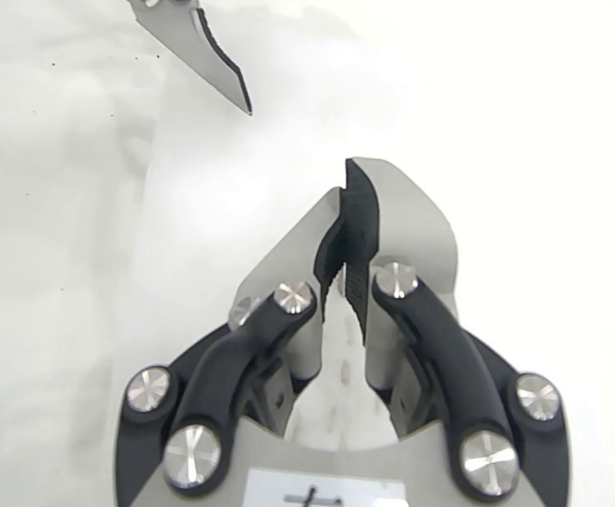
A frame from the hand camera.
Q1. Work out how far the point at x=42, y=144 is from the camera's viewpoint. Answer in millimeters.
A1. roughly 186 millimeters

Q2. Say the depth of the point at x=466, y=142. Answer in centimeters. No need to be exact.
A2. roughly 21 centimeters

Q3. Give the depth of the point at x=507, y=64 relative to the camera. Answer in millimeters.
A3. roughly 228 millimeters

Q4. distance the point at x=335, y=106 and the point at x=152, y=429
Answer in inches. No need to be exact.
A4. roughly 7 inches

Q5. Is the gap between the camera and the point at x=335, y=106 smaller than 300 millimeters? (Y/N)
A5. Y

